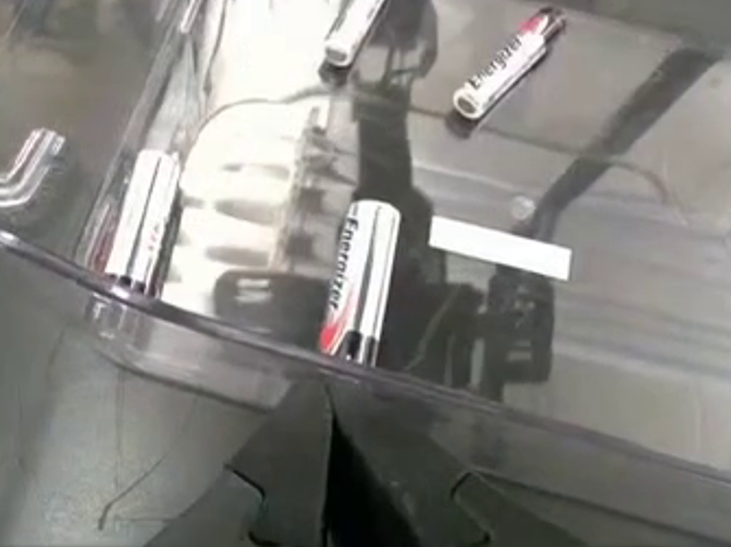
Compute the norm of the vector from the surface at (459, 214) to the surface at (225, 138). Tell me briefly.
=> Somewhere around 7.6 cm.
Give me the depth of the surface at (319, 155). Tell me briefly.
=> Estimated at 22.1 cm.
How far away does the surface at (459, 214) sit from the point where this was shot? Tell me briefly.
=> 22.3 cm from the camera.
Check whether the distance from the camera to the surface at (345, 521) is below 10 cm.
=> Yes
